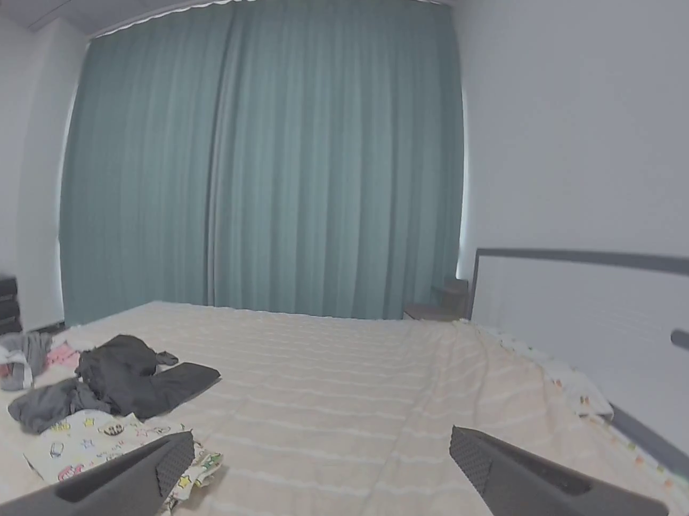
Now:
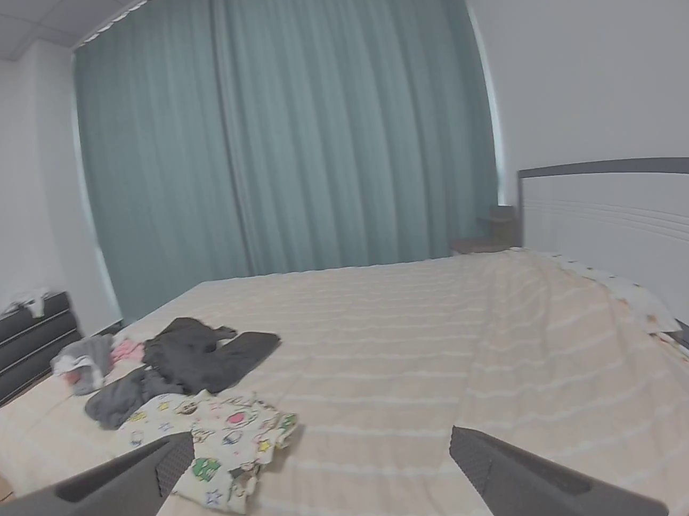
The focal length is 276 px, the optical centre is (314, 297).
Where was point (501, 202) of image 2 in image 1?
[457, 275]
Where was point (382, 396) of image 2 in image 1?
[310, 449]
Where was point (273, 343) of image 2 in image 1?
[211, 378]
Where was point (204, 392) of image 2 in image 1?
[132, 416]
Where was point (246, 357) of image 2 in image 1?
[182, 387]
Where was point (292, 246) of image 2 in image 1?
[250, 284]
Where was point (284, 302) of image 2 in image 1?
[231, 338]
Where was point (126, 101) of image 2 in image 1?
[124, 103]
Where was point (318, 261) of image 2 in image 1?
[273, 303]
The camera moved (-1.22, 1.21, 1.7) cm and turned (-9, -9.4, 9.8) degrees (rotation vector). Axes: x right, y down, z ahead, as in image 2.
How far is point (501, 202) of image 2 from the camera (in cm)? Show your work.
Match in image 1: (457, 275)
Lens distortion: too large to triangulate
Depth ~ 149.3 cm
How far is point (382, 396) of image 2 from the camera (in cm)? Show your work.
Match in image 1: (310, 449)
Lens distortion: too large to triangulate
Depth ~ 49.9 cm
